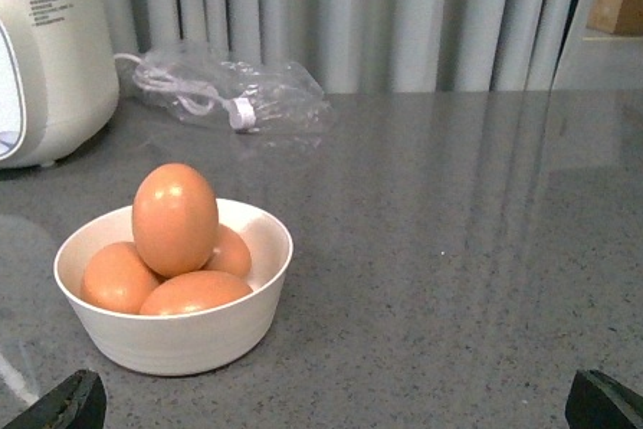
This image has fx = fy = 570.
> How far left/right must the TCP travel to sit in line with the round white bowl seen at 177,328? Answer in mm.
51 mm to the left
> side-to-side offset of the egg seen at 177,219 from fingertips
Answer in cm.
5.6 cm to the left
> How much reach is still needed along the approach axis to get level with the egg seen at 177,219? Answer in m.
~0.167 m
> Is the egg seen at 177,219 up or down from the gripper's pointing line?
down
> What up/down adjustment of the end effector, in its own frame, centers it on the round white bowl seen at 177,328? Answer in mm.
81 mm down
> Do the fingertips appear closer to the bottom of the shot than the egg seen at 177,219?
yes
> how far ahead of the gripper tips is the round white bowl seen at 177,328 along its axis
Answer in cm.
~12.3 cm
